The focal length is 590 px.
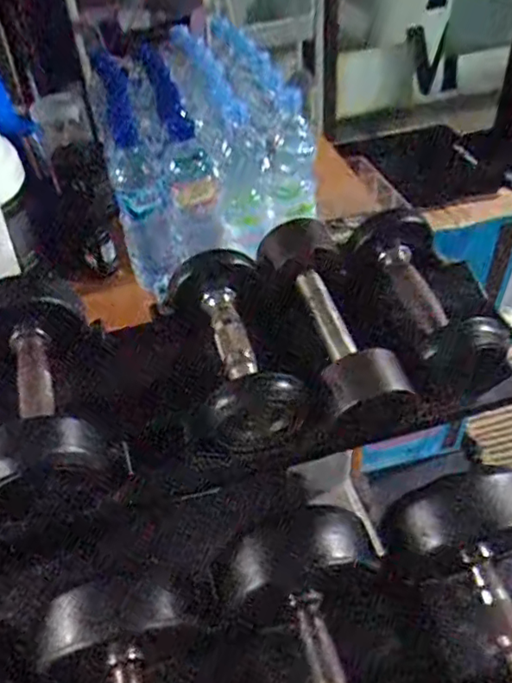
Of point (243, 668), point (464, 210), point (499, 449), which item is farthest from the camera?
point (499, 449)

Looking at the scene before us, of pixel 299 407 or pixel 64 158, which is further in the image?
pixel 64 158

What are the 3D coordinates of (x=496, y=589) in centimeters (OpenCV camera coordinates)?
(27.1, 28.0, 66.8)

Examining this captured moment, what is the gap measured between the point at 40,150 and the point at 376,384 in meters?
0.90

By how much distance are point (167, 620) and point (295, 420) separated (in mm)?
266

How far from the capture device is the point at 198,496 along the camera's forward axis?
623 mm

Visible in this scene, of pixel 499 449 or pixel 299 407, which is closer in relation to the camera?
pixel 299 407

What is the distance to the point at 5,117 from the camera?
1.13 metres

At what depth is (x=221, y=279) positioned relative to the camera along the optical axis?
0.65 metres

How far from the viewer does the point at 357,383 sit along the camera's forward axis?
0.56 m

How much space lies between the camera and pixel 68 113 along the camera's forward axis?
3.586 ft

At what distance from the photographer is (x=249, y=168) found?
815mm

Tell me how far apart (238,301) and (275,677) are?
0.41 m

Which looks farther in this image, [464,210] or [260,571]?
[464,210]

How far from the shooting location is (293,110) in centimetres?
77.1

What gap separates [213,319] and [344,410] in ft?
0.58

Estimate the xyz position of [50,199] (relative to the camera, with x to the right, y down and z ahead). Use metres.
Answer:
(-0.419, -0.287, 1.197)

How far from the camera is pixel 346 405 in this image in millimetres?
558

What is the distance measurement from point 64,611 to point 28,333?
0.29 m

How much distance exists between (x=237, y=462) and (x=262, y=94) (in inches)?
22.35

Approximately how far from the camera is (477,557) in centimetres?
69.4

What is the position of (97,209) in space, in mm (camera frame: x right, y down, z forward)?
(-312, -260, 1163)

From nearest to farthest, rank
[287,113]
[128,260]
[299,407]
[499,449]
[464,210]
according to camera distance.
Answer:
[299,407]
[287,113]
[128,260]
[464,210]
[499,449]
